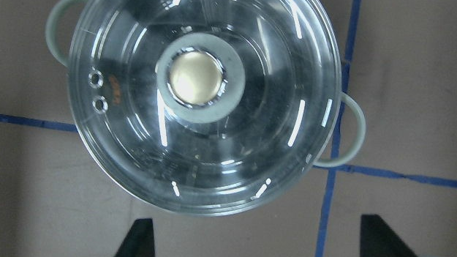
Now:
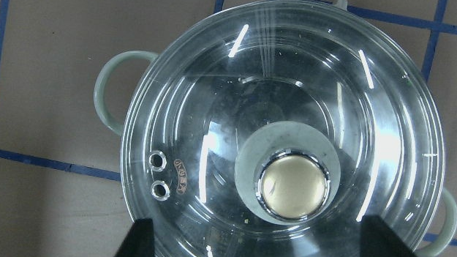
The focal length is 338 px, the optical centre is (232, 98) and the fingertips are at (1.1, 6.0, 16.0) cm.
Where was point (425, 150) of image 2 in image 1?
[321, 57]
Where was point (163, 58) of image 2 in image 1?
out of view
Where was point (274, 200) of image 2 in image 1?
[180, 88]
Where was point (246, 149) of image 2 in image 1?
[164, 54]
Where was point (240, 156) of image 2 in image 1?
[161, 63]
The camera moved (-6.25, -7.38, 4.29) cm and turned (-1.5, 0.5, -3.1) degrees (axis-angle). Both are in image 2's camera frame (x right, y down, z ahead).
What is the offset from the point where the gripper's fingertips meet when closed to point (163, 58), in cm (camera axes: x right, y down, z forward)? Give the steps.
Match in image 1: out of view, so can't triangulate
Depth by eye ≈ 25.3 cm
Right of the camera = (x - centre x) × depth / focal length = (163 - 232) × 25.3 / 338 = -5.2 cm
Down from the camera = (y - centre y) × depth / focal length = (58 - 98) × 25.3 / 338 = -3.0 cm
From the fingertips = (right, down, depth) - fingertips = (-5.2, -3.0, 25.3) - (1.1, 6.0, 16.0) = (-6.3, -9.0, 9.3) cm
Would closing now pinch that exact spot? no
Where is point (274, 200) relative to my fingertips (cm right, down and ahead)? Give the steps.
Match in image 1: (180, 88)
Lens distortion: small
Without the rotation = (180, 88) rotated by (1.5, -0.5, 3.1) degrees = (178, 76)
Parallax in y = 76 - 200 = -124 px
Pixels from centre = 76 - 98 = -22 px
Depth = (focal length × move down - pixels from centre × move ahead) / parallax = (338 × (-7.38) - (-22) × 4.29) / (-124) = (-2494.44 - (-94.38)) / (-124) = -2400.06 / (-124) = 19.4 cm
Right of the camera = (x - centre x) × depth / focal length = (274 - 232) × 19.4 / 338 = 2.4 cm
Down from the camera = (y - centre y) × depth / focal length = (200 - 98) × 19.4 / 338 = 5.9 cm
From the fingertips = (right, down, depth) - fingertips = (2.4, 5.9, 19.4) - (1.1, 6.0, 16.0) = (1.3, -0.1, 3.4) cm
Would closing now pinch that exact spot? no
